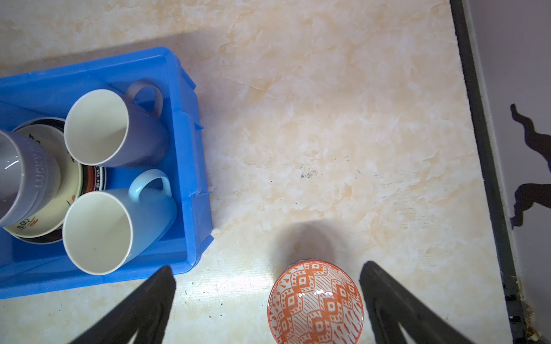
(1) Going to the lavender mug and then back again, does the gripper move rightward first, in the camera's view?
Solution: no
(2) Nudging the lavender mug so it sits further from the image's vertical centre line means moving it which way, left or right?
Solution: left
